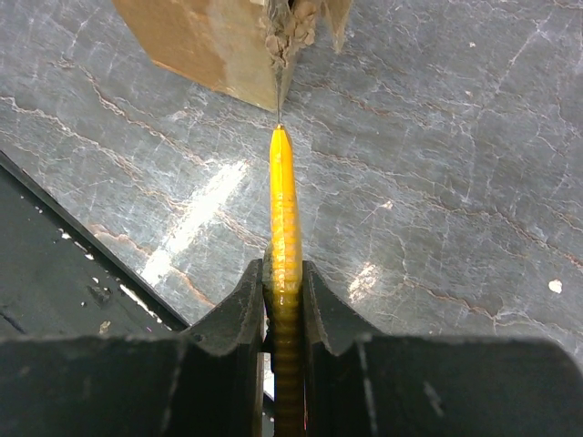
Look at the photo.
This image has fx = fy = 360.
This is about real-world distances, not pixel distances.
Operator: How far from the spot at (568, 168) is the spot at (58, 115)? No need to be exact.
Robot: roughly 0.29 m
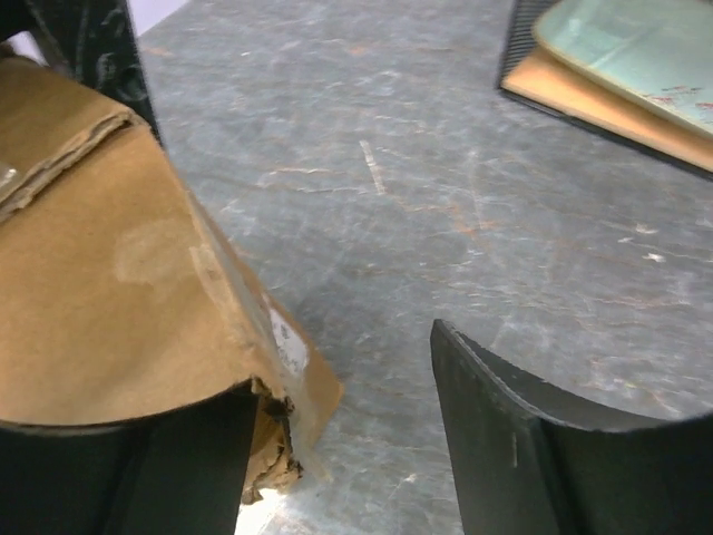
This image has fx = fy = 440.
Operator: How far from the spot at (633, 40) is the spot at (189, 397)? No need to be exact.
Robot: roughly 0.47 m
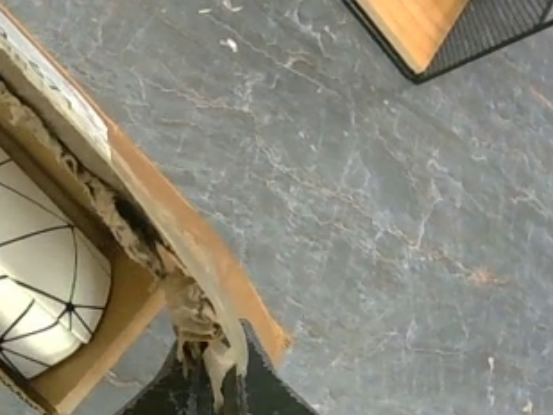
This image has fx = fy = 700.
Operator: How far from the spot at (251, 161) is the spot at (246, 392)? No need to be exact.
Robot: roughly 0.29 m
